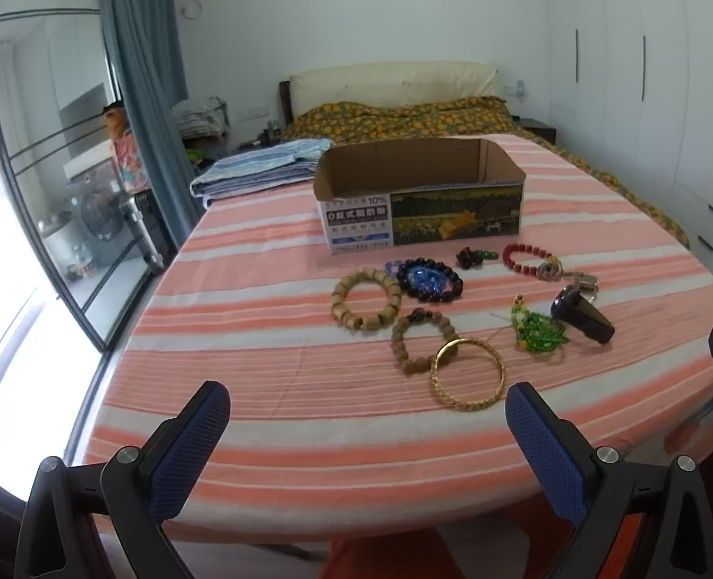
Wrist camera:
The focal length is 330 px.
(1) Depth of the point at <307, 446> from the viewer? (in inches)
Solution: 9 in.
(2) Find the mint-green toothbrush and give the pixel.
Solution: I don't see the mint-green toothbrush anywhere in the frame.
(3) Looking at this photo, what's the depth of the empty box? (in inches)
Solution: 15 in.
